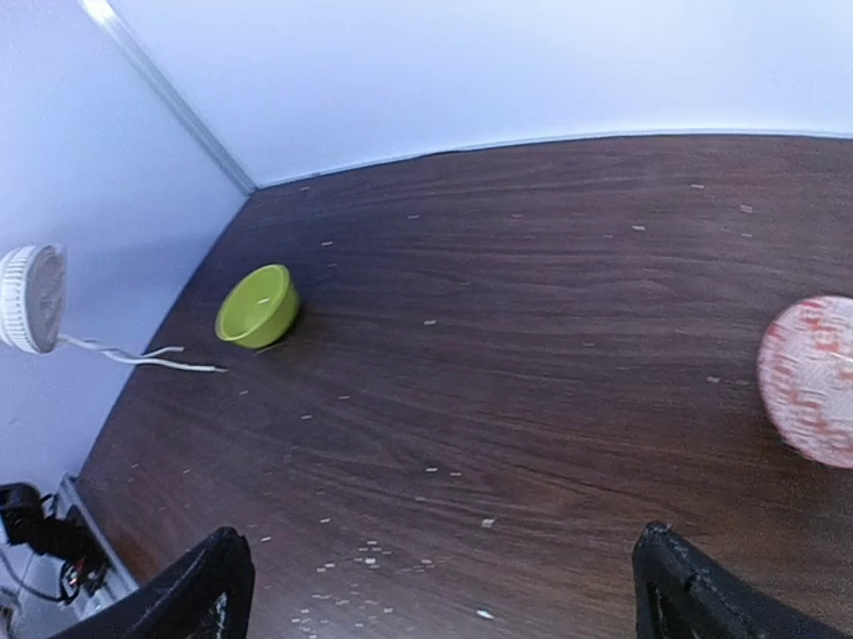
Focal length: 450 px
> Measured only along the gripper's pointing direction, how far away from the fingertips is the green bowl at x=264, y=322?
Approximately 15.1 inches.
> how far left-right is the green bowl relative to the hand
I'd say 7.6 inches left.
